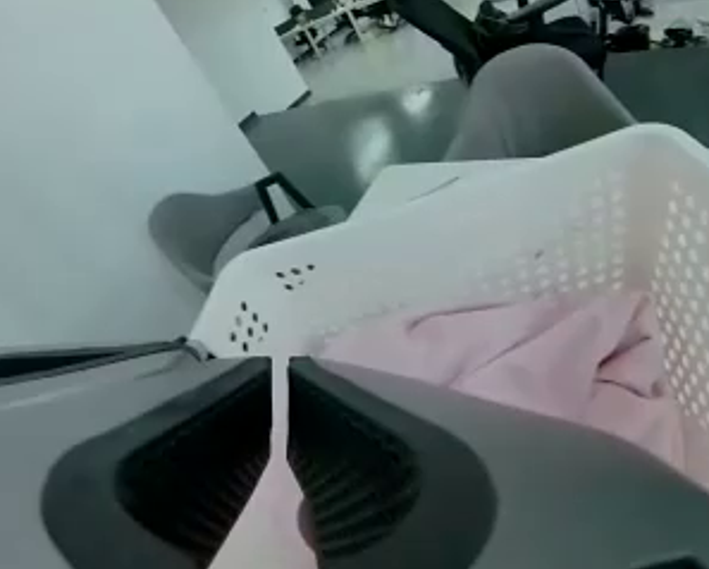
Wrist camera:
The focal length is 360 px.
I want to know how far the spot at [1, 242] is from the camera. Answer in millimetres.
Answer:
Roughly 804 mm
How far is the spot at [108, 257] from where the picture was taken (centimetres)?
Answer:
Roughly 107.1 cm
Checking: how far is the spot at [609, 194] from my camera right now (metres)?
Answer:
Roughly 0.239 m
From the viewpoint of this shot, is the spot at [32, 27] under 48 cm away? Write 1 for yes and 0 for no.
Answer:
0
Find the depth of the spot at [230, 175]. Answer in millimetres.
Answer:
Roughly 1322 mm
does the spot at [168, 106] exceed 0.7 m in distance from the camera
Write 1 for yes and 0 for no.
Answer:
1
